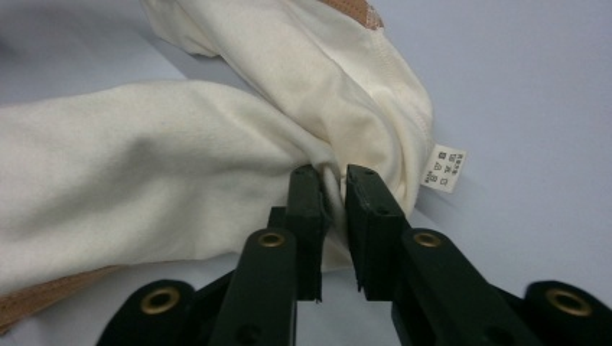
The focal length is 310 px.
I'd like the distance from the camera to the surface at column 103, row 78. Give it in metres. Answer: about 0.187 m
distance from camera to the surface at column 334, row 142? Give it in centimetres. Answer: about 11.5 cm
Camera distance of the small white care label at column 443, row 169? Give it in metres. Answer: about 0.109 m
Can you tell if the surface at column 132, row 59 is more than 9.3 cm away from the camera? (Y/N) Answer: Y
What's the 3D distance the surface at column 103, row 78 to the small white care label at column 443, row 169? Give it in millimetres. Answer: about 195 mm
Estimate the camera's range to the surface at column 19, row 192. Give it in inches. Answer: about 3.4 in
